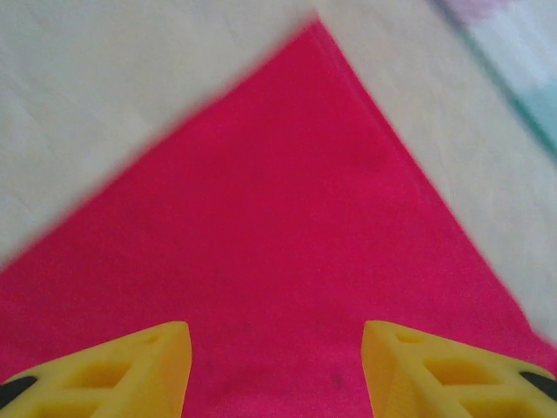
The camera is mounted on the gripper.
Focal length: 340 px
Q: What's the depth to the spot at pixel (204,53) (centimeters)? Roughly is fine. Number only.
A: 23
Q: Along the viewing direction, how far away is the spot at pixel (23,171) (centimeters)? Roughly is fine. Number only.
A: 19
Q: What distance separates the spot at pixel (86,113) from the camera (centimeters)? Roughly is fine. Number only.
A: 20
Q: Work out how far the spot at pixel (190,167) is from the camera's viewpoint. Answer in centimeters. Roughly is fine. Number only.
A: 22
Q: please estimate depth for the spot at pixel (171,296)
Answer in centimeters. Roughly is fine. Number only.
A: 22
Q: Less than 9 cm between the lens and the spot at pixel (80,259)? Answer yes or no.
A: No.
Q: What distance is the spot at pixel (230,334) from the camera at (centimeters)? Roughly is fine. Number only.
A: 23
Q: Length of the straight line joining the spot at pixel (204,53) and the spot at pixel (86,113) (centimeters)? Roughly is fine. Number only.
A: 8
